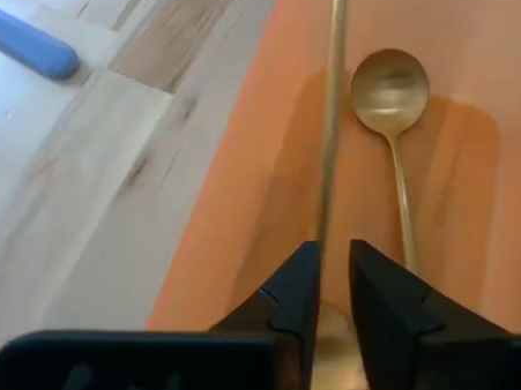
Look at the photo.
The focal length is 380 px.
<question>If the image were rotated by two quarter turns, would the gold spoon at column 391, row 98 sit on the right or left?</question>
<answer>left</answer>
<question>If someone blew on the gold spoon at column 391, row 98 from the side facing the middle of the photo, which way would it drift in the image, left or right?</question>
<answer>right</answer>
